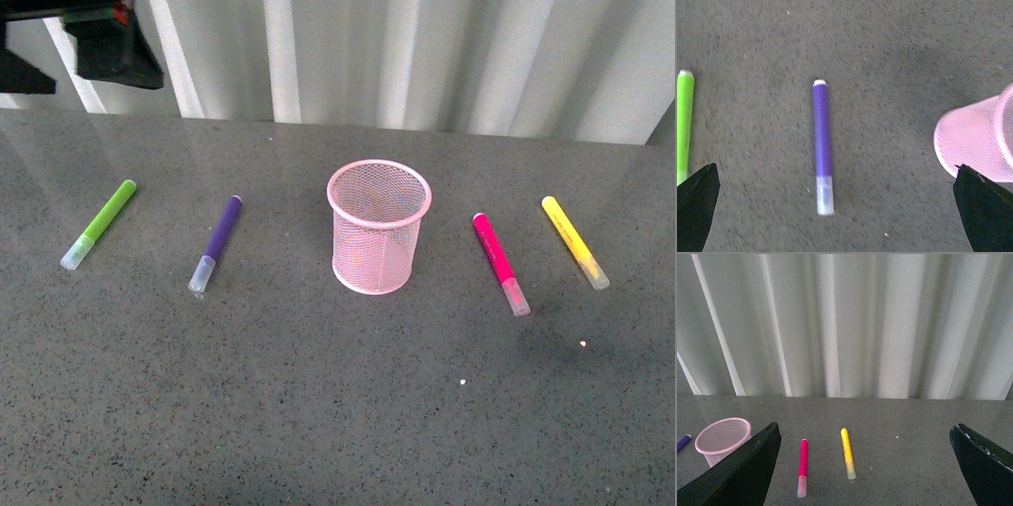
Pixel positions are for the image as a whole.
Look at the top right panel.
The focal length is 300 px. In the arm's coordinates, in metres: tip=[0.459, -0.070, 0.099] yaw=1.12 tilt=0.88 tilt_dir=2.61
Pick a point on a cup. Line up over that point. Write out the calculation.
Cup: pixel (984, 139)
Spot straight below the gripper: (793, 206)
Offset right in the picture ≈ 0.150 m
Offset up in the picture ≈ 0.051 m
Picture right, in the arm's axes = (cos(yaw), sin(yaw)) = (cos(1.12), sin(1.12)) = (0.436, 0.900)
Picture up, in the arm's axes = (-sin(yaw), cos(yaw)) = (-0.900, 0.436)
Move = offset right × picture right + offset up × picture up = 0.150 × (0.436, 0.900) + 0.051 × (-0.900, 0.436) = (0.020, 0.157) m
Target = tip + move = (0.459, -0.070) + (0.020, 0.157) = (0.479, 0.087) m
Distance to move = √(0.020² + 0.157²) = 0.158 m
Already lined up (within 0.02 m)? 0.158 ≥ 0.02, so no
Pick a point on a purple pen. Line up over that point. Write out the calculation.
Purple pen: pixel (823, 132)
Spot straight below the gripper: (793, 206)
Offset right in the picture ≈ 0.025 m
Offset up in the picture ≈ 0.069 m
Picture right, in the arm's axes = (cos(yaw), sin(yaw)) = (cos(1.12), sin(1.12)) = (0.436, 0.900)
Picture up, in the arm's axes = (-sin(yaw), cos(yaw)) = (-0.900, 0.436)
Move = offset right × picture right + offset up × picture up = 0.025 × (0.436, 0.900) + 0.069 × (-0.900, 0.436) = (-0.051, 0.053) m
Target = tip + move = (0.459, -0.070) + (-0.051, 0.053) = (0.408, -0.017) m
Distance to move = √((-0.051)² + 0.053²) = 0.074 m
Already lined up (within 0.02 m)? 0.074 ≥ 0.02, so no
